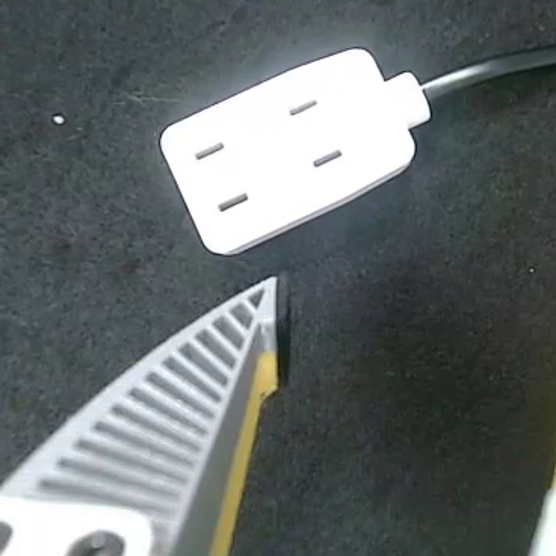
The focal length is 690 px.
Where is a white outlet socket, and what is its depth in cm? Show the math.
Position in the image: (292, 150)
Edges: (184, 198), (424, 87)
Size in pixels = √((424 - 184)² + (198 - 87)²) = 264 px
Actual size ≈ 5.7 cm
Depth = focal length · actual size / size in pixels = 690 · 5.7 / 264 = 14.9 cm
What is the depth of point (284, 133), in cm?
14.3
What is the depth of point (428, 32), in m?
0.163
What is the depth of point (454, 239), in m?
0.160
